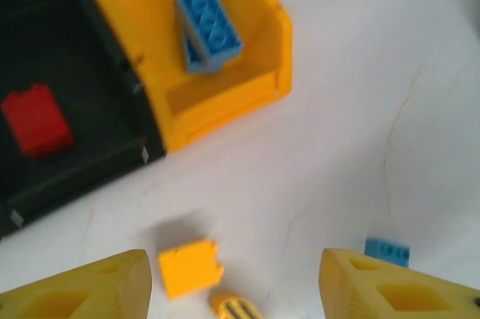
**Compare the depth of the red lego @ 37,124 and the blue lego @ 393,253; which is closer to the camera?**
The red lego.

